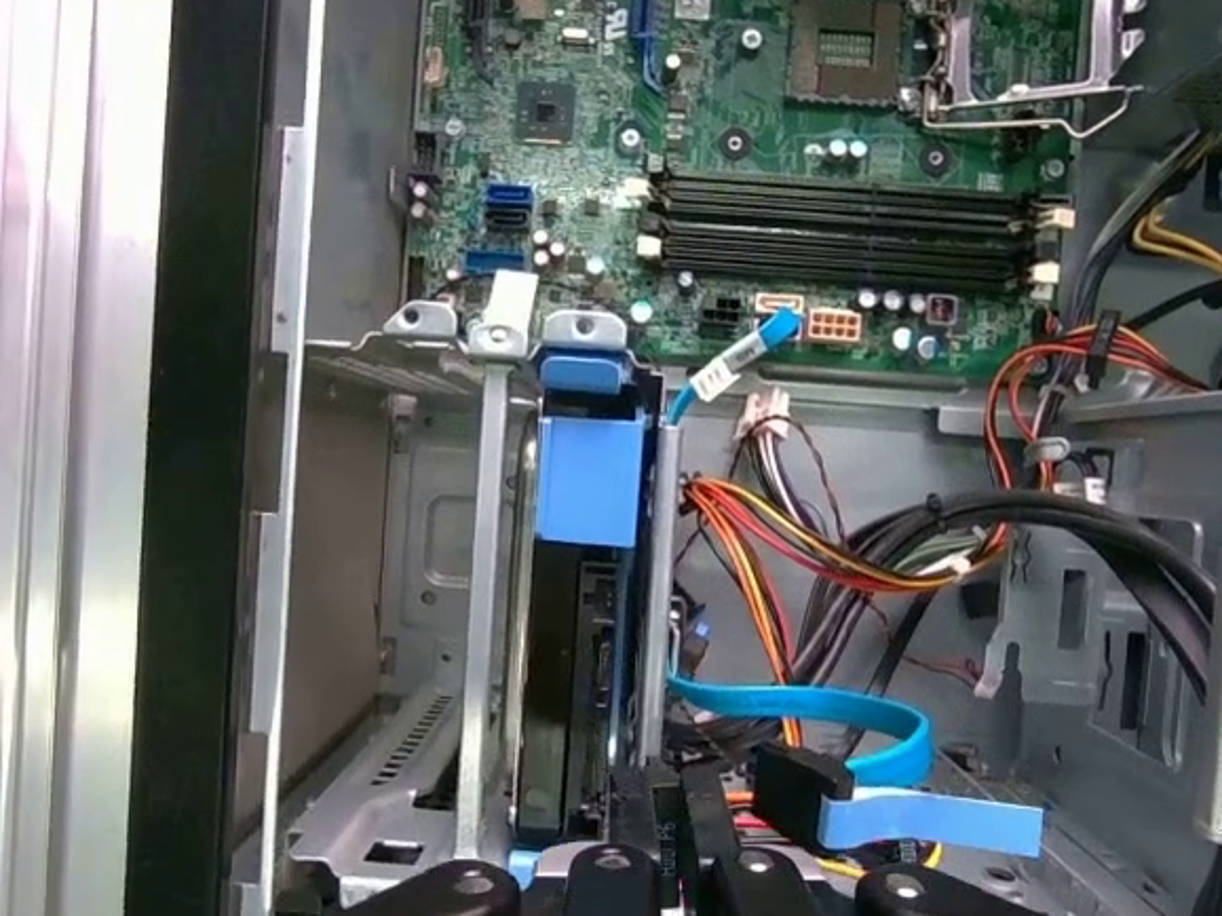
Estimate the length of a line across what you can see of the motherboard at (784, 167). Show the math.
Physical size ≈ 24.5 cm
Edge pixels: (417, 157), (1067, 175)
Size in pixels = sqrt((1067 - 417)^2 + (175 - 157)^2) = 650 px
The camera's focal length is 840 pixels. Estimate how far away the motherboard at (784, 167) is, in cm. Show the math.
Depth = focal length * physical size / size in pixels = 840 * 24.5 / 650 = 31.7 cm
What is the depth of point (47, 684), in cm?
34.4
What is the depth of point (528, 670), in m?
0.184
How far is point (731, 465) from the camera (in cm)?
33.0
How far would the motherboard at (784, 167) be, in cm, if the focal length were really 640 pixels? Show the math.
Depth = focal length * physical size / size in pixels = 640 * 24.5 / 650 = 24.1 cm
